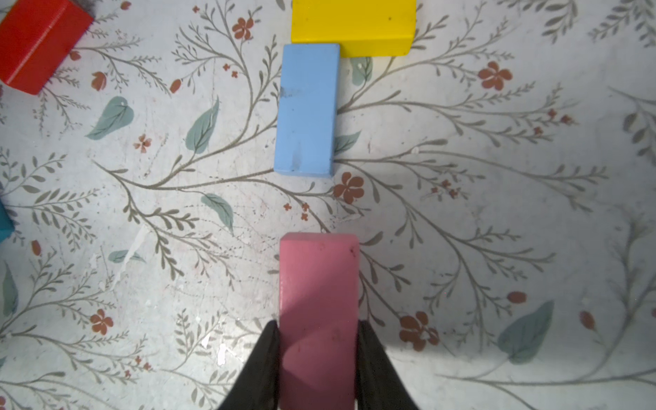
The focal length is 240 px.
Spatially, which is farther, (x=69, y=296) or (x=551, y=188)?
(x=69, y=296)

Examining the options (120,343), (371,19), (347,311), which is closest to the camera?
(347,311)

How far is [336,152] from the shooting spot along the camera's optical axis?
128 mm

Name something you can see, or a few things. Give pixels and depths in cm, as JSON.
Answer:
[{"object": "yellow block", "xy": [354, 21], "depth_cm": 11.5}, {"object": "light blue block", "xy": [308, 109], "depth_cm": 11.5}, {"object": "pink block", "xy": [318, 277], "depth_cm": 8.6}]

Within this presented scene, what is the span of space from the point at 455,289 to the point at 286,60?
0.137 meters

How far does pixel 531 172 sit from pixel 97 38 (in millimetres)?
262

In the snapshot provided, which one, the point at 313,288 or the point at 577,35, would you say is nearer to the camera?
the point at 313,288

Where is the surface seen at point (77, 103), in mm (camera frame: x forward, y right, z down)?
(142, -159, -60)

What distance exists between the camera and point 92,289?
138 millimetres

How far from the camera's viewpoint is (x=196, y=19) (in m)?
0.137

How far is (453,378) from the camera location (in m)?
0.120

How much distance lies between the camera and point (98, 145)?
141mm

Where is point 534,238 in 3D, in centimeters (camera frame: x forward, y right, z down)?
(11.9, 10.1, 1.5)

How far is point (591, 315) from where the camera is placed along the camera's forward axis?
0.381ft

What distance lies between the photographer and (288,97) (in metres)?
0.116

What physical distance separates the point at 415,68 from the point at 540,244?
0.103 meters

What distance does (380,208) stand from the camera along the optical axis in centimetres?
12.6

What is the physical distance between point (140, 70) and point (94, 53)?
36mm
